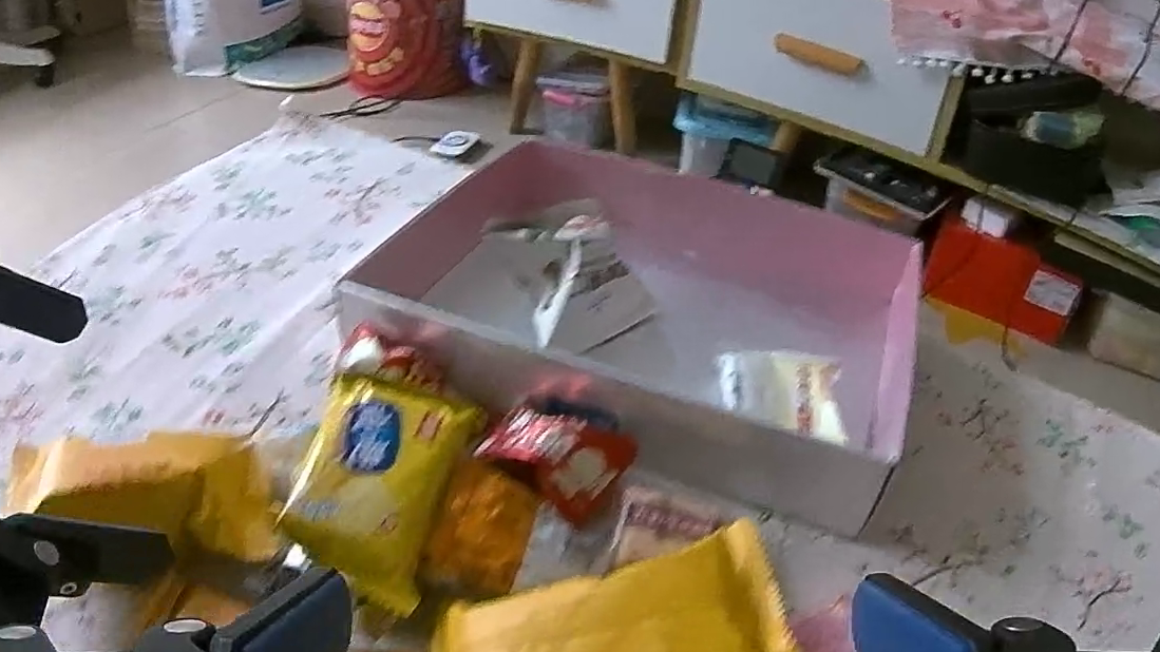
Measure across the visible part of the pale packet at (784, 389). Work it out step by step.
True size ≈ 5.7 cm
Opposite edges: (718, 373), (839, 403)
Size in pixels = √((839 − 718)² + (403 − 373)²) = 125 px
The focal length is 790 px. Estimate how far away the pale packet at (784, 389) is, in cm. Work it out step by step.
Distance from the camera = focal length × true size / size in pixels = 790 × 5.7 / 125 = 36.0 cm
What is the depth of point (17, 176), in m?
1.16
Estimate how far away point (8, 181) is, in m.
1.15
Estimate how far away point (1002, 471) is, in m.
0.35
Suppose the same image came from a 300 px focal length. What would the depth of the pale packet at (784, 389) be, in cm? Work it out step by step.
Distance from the camera = focal length × true size / size in pixels = 300 × 5.7 / 125 = 13.7 cm
